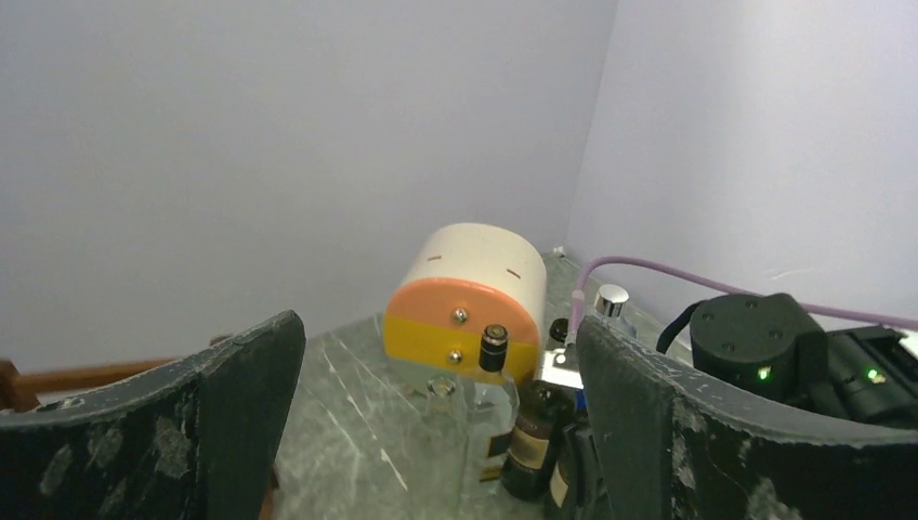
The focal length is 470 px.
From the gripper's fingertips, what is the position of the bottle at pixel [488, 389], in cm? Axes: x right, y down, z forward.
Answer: [4.1, 12.5, 37.8]
